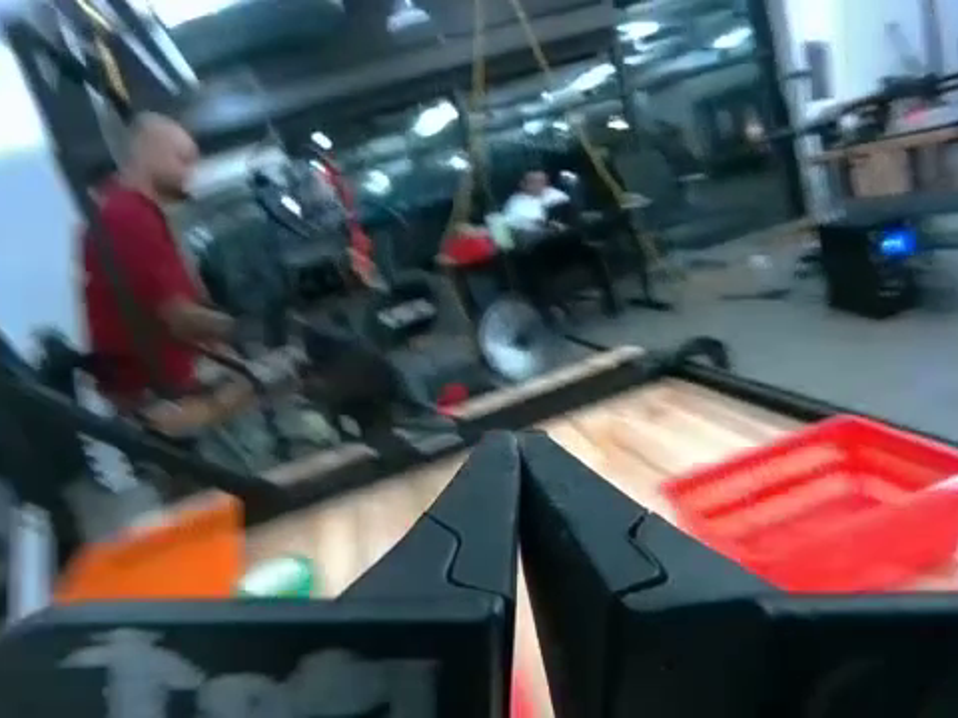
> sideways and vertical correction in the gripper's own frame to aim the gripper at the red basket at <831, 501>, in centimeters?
24.4 cm right; 19.7 cm down
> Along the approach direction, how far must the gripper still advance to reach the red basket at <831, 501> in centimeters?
29.2 cm
